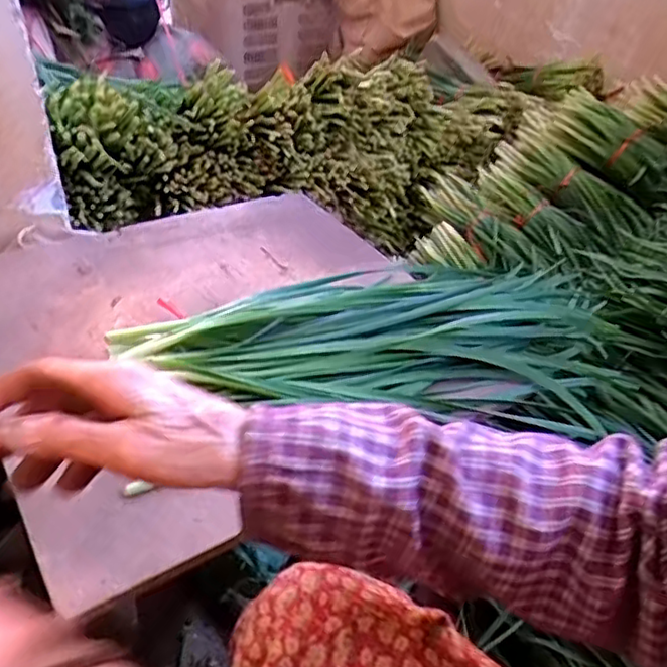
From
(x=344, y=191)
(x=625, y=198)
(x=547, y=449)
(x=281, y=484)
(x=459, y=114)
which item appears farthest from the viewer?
(x=459, y=114)

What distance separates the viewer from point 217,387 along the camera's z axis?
51.5 cm

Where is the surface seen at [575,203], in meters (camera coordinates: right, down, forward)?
(0.502, -0.270, 1.357)

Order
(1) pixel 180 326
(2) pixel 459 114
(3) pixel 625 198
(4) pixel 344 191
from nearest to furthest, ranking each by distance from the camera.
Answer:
(1) pixel 180 326 < (4) pixel 344 191 < (3) pixel 625 198 < (2) pixel 459 114

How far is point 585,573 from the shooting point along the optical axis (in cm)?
32.5

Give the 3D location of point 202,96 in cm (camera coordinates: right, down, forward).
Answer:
(-20.8, -37.5, 103.6)

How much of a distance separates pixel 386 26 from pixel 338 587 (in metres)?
2.610

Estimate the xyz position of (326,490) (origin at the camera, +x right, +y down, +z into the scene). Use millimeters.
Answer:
(-3, 75, 315)

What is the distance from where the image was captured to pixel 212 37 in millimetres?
2425

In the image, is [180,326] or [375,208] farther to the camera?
[375,208]

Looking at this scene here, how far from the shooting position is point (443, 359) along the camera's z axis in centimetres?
58.5

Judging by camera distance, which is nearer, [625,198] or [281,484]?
[281,484]

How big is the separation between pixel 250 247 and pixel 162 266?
0.109 m

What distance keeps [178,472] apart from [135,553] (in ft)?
0.537

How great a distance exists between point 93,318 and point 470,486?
431 millimetres

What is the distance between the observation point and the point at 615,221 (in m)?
1.301

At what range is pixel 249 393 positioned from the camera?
0.520 metres

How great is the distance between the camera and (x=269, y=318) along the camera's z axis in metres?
0.559

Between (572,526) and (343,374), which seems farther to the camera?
(343,374)

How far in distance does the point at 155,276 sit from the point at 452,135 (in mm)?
1004

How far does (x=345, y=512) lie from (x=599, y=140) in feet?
4.987

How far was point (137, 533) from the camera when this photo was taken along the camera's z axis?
0.444 m

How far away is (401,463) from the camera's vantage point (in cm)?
32.1
